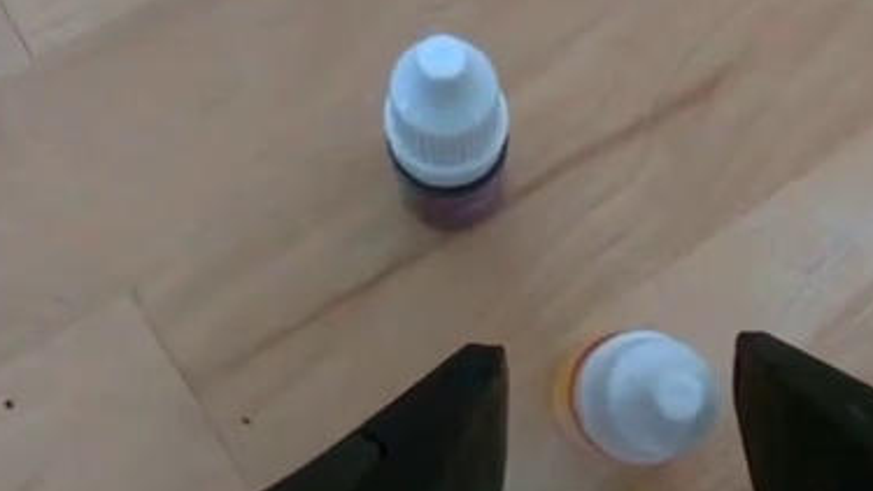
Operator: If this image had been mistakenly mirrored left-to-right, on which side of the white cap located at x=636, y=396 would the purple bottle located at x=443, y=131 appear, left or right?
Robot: right
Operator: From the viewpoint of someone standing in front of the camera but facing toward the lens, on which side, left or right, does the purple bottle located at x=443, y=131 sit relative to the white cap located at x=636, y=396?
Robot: right
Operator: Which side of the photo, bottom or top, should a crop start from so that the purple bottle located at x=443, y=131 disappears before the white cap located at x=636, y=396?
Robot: top
